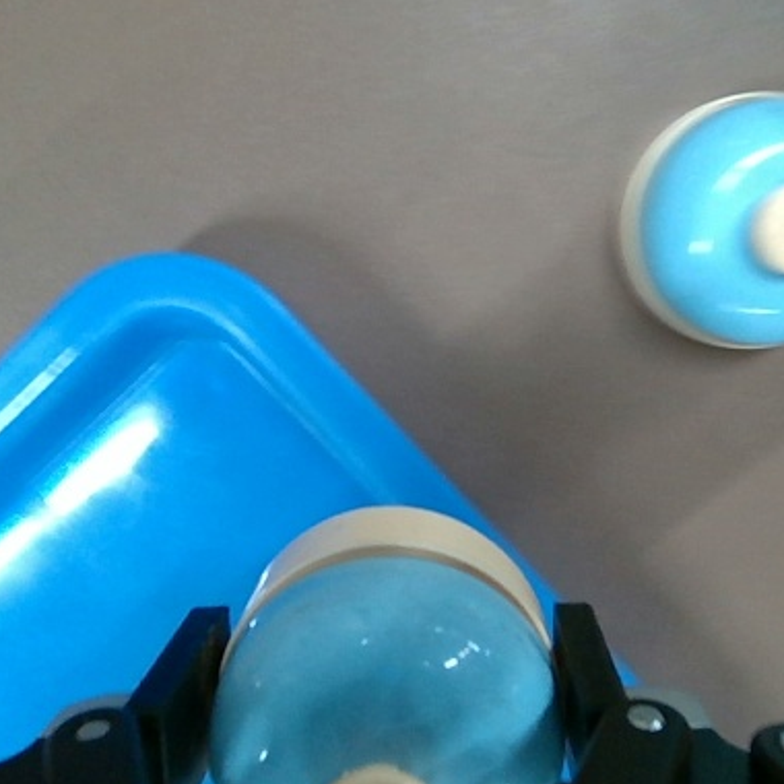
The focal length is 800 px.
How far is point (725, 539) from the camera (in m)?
0.225
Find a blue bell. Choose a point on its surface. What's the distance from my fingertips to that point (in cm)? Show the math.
Where the fingertips would meet: pixel (389, 636), depth ≈ 16.4 cm
Blue bell: pixel (386, 669), depth ≈ 11.8 cm
Ahead = object depth − fingertip depth = 11.8 − 16.4 = -4.6 cm
Right of the fingertips ≈ 0.3 cm
Down from the fingertips ≈ -1.2 cm
Distance = √(ahead² + right² + down²) = √((-4.6)² + 0.3² + (-1.2)²) = 4.8 cm
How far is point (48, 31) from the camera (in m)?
0.208
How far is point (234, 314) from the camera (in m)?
0.182
